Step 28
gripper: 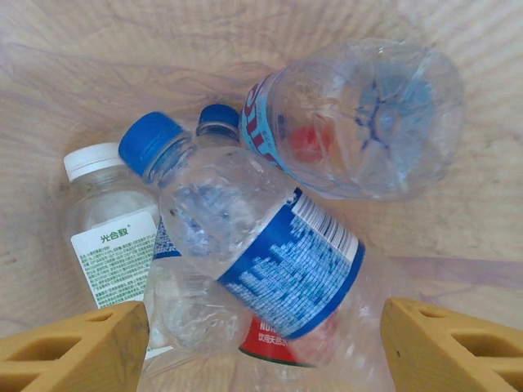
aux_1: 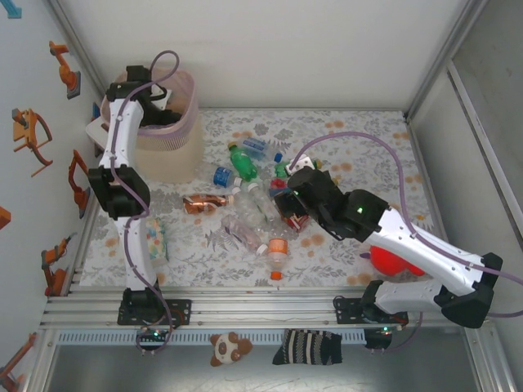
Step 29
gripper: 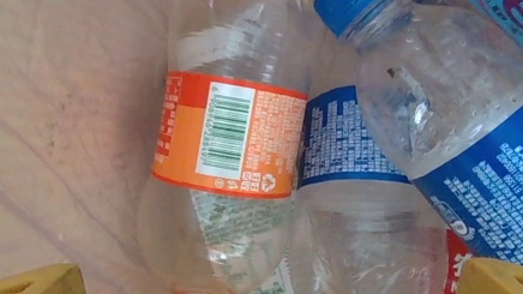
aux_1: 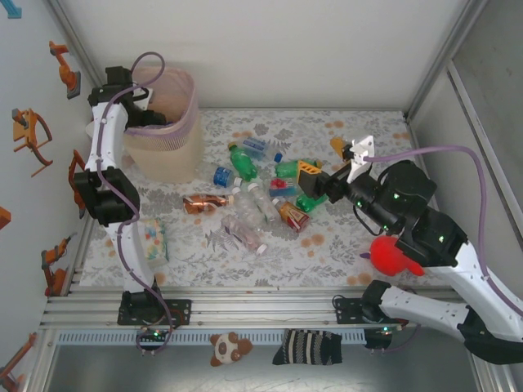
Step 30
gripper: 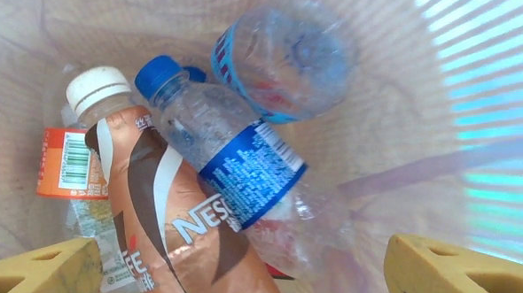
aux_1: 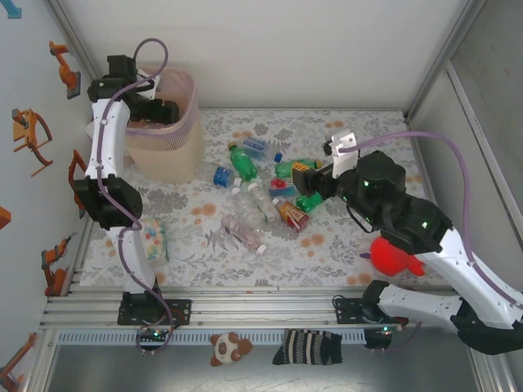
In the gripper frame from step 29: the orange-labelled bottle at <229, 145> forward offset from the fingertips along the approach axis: 76 mm
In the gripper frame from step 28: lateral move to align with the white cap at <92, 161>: 109 mm to the left
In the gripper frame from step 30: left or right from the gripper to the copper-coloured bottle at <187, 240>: left
